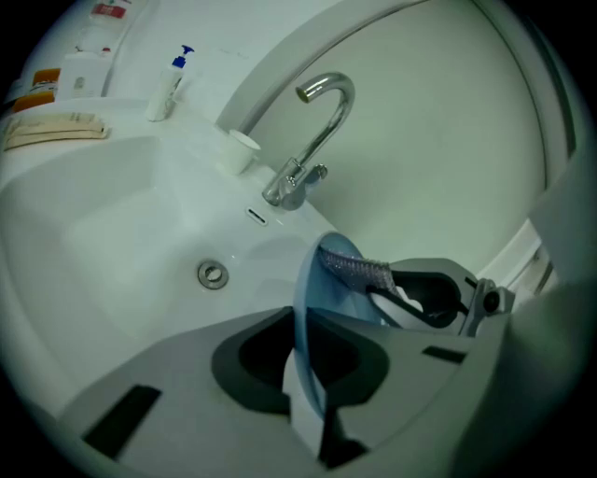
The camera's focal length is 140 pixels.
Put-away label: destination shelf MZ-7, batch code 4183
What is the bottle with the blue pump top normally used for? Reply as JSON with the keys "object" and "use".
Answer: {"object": "pump bottle", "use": "dispensing a liquid such as soap or lotion"}
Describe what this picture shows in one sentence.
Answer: A gripper holds a light blue object with a bristly grey part beside a white sink, with a chrome tap, a white cup and some toiletries around the basin.
Work out how far the spot at pixel column 409, row 268 is from the camera's viewpoint. Answer in centimeters. Roughly is fine.
Answer: 12 centimetres
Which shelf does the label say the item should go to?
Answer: The label says the item should go to shelf MZ-7.
Of the two, the spot at pixel column 307, row 137 and the faucet seen at column 315, row 142, which is closest to the camera?
Answer: the faucet seen at column 315, row 142
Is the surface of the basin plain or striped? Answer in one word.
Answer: Plain
